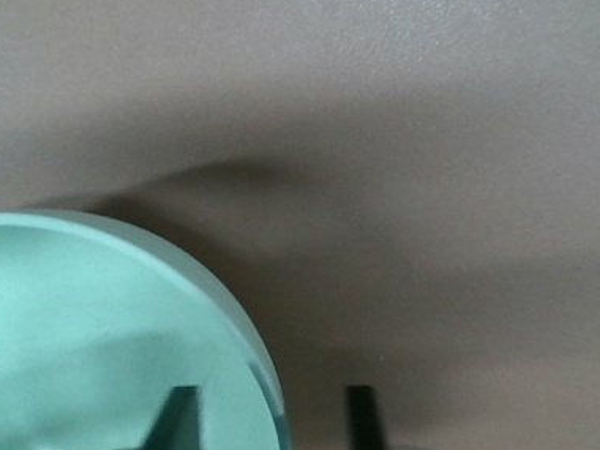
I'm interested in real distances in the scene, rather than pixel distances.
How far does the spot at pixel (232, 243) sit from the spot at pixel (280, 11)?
0.072 meters
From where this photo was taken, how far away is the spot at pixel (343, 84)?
0.179 meters
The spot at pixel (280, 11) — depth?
0.174 meters
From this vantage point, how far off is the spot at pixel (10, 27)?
0.182 meters
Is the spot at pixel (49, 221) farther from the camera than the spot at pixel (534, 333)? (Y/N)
N
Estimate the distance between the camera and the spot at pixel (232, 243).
0.195 meters
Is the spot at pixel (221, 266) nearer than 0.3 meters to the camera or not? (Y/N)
Y
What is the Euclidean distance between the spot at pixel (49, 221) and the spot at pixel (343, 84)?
0.089 meters
